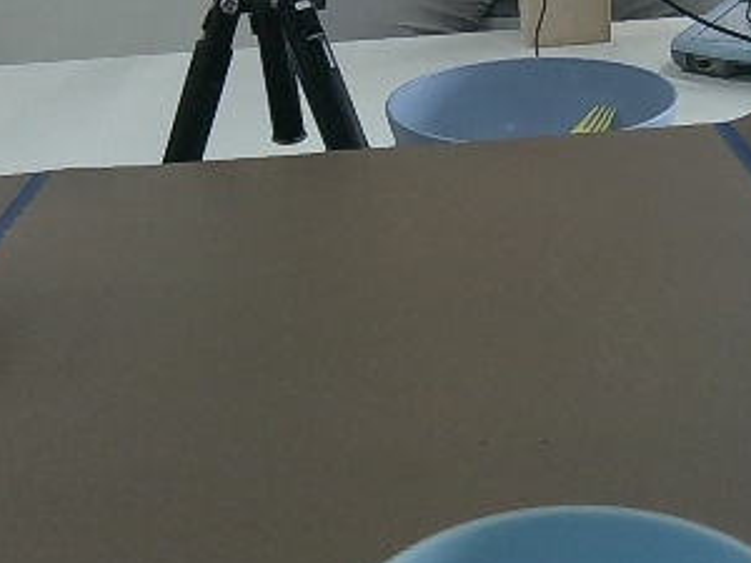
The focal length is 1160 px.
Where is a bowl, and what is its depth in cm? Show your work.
Pixel: (511, 98)
Endpoints: (386, 110), (670, 84)
Size in the image = sqrt((670 - 386)^2 + (110 - 84)^2) = 285 px
Real size: about 19.6 cm
Distance from the camera = focal length * real size / size in the image = 1160 * 19.6 / 285 = 79.8 cm
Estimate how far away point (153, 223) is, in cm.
60.0
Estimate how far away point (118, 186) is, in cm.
65.1
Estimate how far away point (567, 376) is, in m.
0.44
